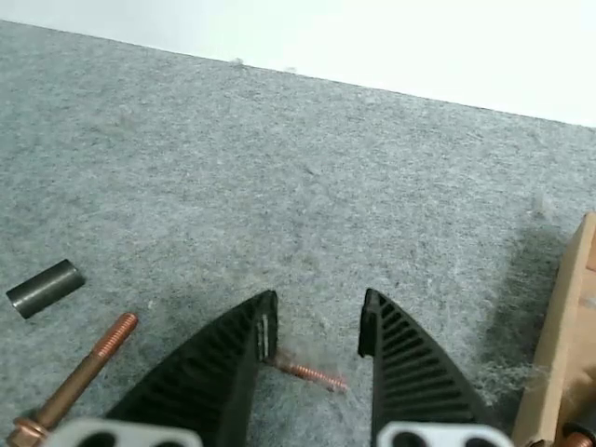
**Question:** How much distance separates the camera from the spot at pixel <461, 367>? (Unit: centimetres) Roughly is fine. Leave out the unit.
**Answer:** 21

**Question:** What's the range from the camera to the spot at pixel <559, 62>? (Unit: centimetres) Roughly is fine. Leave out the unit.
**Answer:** 37

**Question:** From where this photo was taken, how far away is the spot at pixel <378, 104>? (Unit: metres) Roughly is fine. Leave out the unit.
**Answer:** 0.41

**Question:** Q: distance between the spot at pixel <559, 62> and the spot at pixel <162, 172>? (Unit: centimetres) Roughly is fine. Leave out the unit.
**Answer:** 35

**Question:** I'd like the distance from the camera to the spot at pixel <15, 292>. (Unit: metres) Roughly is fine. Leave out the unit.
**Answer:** 0.22

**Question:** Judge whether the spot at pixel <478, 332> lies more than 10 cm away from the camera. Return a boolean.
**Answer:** true

